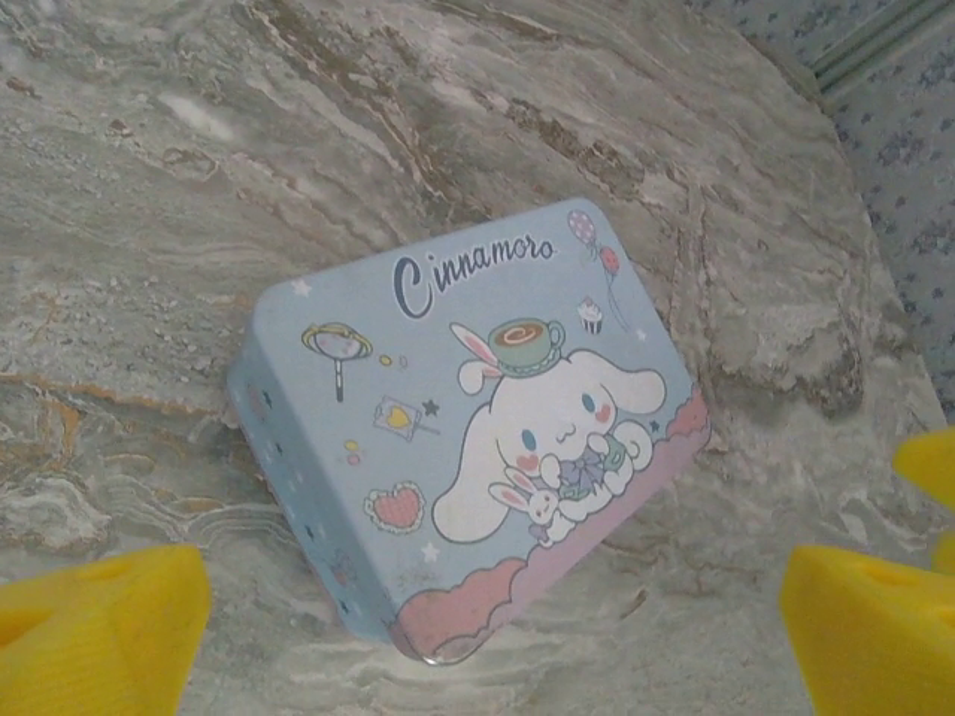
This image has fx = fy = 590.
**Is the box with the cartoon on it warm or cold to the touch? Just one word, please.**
Unknown

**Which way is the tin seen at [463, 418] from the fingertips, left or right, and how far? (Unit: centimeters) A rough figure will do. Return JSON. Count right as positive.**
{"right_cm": -1}

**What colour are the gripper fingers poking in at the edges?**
The gripper fingers are bright yellow.

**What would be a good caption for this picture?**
A cute cartoon-decorated box waits on a marbled surface between the jaws of a gripper.

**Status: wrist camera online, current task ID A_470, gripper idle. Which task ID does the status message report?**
The status message reports task ID A_470.

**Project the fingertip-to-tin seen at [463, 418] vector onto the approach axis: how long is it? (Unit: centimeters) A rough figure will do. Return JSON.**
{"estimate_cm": 10}

